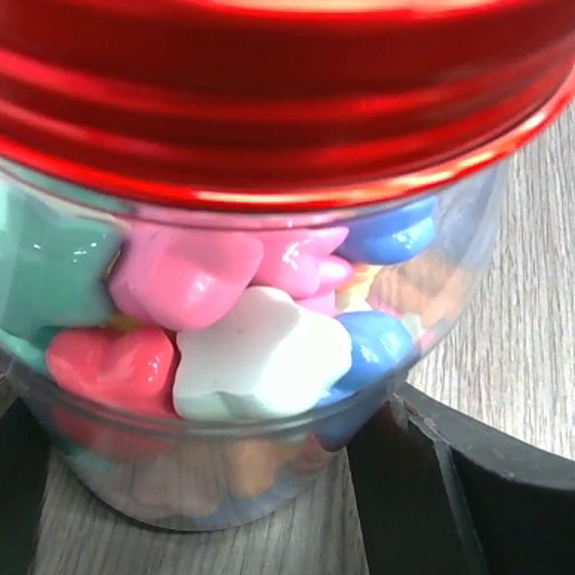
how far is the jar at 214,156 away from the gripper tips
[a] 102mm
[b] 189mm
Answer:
a
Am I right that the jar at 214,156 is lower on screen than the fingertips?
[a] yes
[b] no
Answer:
b
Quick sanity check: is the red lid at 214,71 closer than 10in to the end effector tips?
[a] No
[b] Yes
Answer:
b
